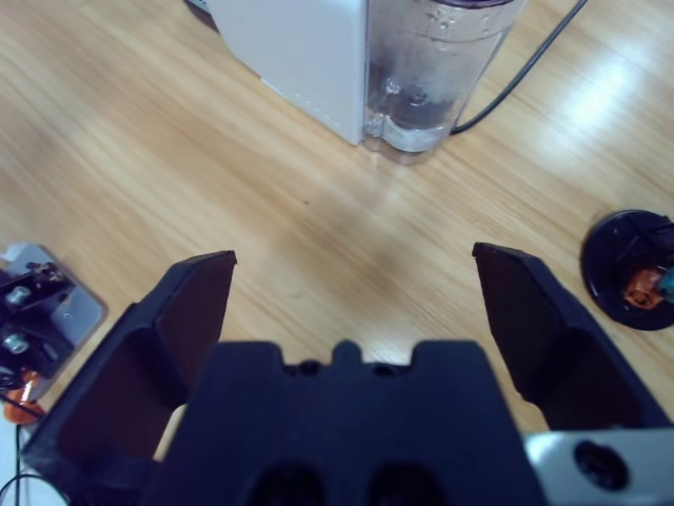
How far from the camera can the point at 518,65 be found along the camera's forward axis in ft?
1.05

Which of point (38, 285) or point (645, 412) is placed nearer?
point (645, 412)

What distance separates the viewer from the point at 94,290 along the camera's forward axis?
0.29 metres

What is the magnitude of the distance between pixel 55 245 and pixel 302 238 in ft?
0.81

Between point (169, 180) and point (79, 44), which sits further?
point (79, 44)

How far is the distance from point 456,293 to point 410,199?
0.324 feet

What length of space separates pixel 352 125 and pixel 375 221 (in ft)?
0.29

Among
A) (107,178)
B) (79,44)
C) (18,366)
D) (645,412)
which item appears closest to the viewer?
(645,412)

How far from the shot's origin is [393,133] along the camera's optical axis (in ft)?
0.88

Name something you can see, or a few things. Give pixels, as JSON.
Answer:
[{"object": "black cable", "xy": [523, 71]}]

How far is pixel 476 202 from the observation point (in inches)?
11.82

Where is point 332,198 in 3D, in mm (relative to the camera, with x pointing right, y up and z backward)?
(-13, 68, -304)

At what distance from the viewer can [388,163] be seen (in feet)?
1.01

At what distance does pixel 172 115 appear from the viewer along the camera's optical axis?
0.32m

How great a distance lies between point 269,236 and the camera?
29.9 centimetres

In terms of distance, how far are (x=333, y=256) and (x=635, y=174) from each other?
0.31 metres

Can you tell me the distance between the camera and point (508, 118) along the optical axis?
31.2 cm

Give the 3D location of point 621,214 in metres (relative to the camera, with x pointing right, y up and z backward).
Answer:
(0.255, 0.050, -0.284)
